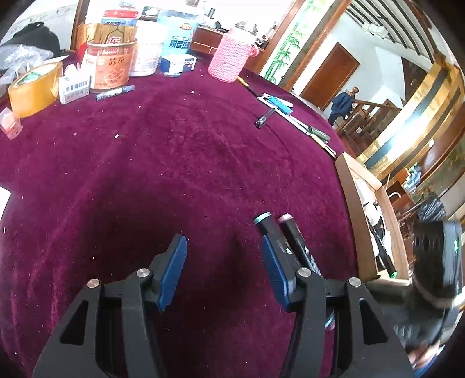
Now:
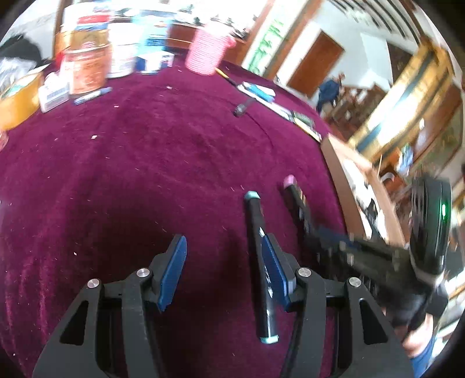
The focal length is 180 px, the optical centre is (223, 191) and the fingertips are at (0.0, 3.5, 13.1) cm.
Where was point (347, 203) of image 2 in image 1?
[358, 221]
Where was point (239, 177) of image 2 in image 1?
[260, 189]
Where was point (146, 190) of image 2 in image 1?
[169, 197]
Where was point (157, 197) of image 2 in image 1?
[181, 205]
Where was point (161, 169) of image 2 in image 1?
[185, 175]
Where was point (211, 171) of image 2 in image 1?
[233, 182]
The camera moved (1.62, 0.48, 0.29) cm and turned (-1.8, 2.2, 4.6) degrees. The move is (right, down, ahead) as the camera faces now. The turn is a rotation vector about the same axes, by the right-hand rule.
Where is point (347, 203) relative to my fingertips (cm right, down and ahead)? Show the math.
Match in image 1: (358, 221)
Lens distortion: too large to triangulate
Estimated depth ≈ 25.4 cm
Right of the camera ≈ 21.4 cm
Down from the camera ≈ 2.2 cm
From the fingertips = (right, down, depth) − fingertips = (21.4, 2.2, 25.4) − (0.0, 3.5, 13.1) = (21.4, -1.3, 12.3) cm
Between the fingers? no
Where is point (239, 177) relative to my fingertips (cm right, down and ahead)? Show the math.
Match in image 1: (260, 189)
Lens distortion: small
Without the rotation = (260, 189) rotated by (1.8, -2.2, -4.6) degrees = (252, 181)
Shift in x = 252 − 239 = 13 px
Pixels from centre = 252 − 223 = 29 px
Depth = (focal length × move right − pixels from centre × move ahead) / shift = (180 × 1.62 − 29 × 0.29) / 13 = (291.6 − 8.41) / 13 = 283.19 / 13 = 21.8 cm
Right of the camera = (x − centre x) × depth / focal length = (239 − 223) × 21.8 / 180 = 1.9 cm
Down from the camera = (y − centre y) × depth / focal length = (177 − 191) × 21.8 / 180 = -1.7 cm
From the fingertips = (right, down, depth) − fingertips = (1.9, -1.7, 21.8) − (0.0, 3.5, 13.1) = (1.9, -5.2, 8.7) cm
Between the fingers? no
